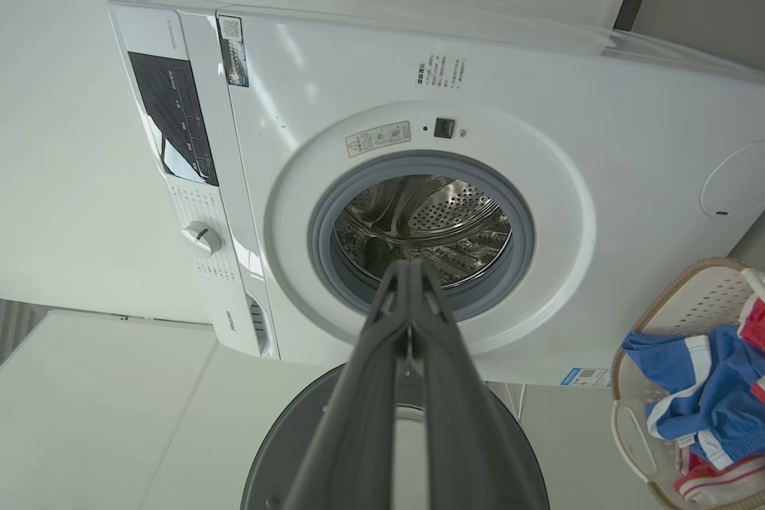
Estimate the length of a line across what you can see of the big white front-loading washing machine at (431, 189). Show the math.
Physical span ≈ 80.3 cm
Endpoints: (158, 164), (754, 220)
Span in the image = sqrt((754 - 158)^2 + (220 - 164)^2) = 599 px
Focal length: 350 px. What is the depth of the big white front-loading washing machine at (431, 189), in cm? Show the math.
Distance from the camera = focal length * physical span / span in the image = 350 * 80.3 / 599 = 46.9 cm
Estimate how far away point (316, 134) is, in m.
0.407
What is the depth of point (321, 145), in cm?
42.9
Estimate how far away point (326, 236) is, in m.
0.519
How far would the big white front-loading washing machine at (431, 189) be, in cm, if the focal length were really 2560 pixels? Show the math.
Distance from the camera = focal length * physical span / span in the image = 2560 * 80.3 / 599 = 343.2 cm
